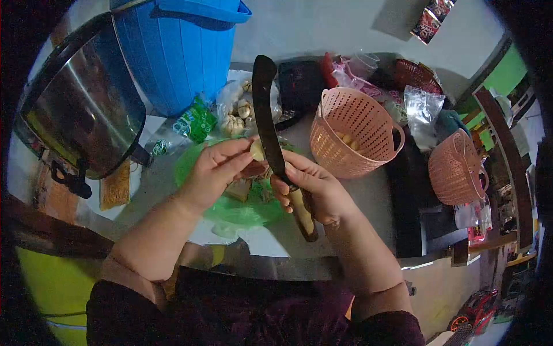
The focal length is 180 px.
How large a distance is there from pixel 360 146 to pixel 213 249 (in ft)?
1.346

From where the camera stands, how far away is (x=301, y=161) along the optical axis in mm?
241

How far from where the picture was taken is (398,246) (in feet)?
1.083

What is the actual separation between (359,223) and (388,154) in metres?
0.180

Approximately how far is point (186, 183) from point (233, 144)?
0.275 feet

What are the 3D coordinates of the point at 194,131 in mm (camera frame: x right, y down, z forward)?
(-182, -109, 342)

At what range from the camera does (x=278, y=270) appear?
0.281 m

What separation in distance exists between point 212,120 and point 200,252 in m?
0.273

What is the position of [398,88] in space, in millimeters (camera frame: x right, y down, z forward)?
(332, -260, 359)

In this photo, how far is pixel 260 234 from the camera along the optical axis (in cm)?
31.2

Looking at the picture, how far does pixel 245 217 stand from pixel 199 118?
232 mm

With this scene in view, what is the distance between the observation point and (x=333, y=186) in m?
0.230

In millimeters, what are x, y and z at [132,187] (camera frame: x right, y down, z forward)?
(-326, 13, 294)

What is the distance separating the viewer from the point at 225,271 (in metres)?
0.274

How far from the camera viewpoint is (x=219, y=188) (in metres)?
0.220

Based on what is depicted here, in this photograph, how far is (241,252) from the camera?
11.56 inches

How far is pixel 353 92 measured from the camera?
12.93 inches

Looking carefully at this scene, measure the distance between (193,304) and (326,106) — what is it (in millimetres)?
490
